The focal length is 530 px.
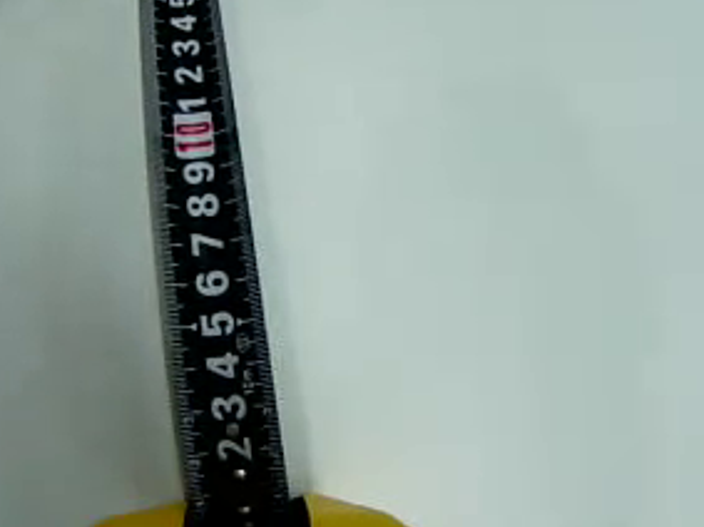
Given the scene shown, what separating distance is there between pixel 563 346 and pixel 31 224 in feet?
0.527

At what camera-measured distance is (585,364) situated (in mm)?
148

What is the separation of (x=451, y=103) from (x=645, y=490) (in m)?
0.142

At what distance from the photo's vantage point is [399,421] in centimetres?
13.5

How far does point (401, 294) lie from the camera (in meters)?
0.143

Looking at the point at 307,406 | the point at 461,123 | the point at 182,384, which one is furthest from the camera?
the point at 461,123

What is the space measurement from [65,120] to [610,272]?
0.178 meters

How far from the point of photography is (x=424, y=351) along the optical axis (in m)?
0.140

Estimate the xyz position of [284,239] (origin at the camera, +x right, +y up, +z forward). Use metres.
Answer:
(-0.018, 0.006, 0.141)

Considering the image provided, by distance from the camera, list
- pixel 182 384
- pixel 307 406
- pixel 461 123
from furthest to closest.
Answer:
pixel 461 123, pixel 307 406, pixel 182 384

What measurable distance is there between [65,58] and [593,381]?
19.6cm

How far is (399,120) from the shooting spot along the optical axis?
0.507ft

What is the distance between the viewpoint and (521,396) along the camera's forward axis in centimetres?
14.2

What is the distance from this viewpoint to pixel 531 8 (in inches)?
6.90

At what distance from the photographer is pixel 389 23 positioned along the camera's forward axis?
16.3 centimetres

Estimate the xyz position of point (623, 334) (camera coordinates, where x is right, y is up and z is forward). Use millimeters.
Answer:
(89, -23, 152)

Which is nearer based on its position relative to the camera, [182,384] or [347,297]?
[182,384]

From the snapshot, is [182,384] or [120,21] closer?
[182,384]

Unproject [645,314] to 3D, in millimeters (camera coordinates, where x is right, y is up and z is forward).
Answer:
(99, -17, 155)

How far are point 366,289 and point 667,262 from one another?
0.111m

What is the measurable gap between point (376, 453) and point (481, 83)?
118 mm

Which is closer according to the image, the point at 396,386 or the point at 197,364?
the point at 197,364

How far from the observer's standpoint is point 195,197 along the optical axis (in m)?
0.122
